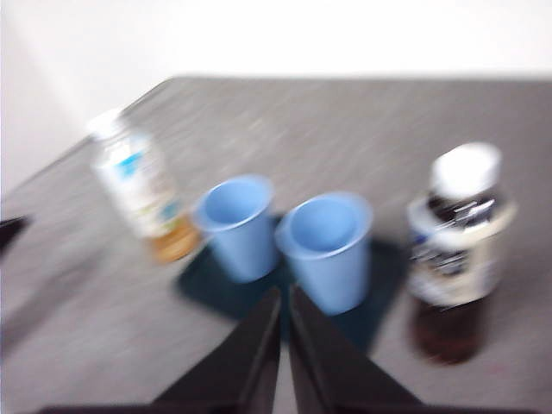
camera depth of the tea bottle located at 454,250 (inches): 10.2
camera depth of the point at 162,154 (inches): 29.9
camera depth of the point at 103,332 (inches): 18.6
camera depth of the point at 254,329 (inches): 3.6
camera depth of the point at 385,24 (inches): 28.2
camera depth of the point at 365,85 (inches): 30.4
